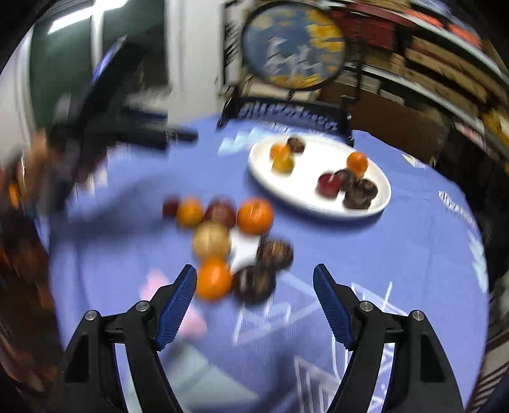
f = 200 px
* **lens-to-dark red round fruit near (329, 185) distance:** 26.7 cm
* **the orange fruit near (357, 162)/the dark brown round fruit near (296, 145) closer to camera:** the orange fruit
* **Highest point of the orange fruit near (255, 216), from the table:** 3.4 cm
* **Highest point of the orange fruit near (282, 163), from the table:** 3.9 cm
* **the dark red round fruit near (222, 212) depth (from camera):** 22.1 cm
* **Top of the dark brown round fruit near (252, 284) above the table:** 2.9 cm
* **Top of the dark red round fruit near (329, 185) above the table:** 4.0 cm
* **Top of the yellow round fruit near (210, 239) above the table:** 3.3 cm
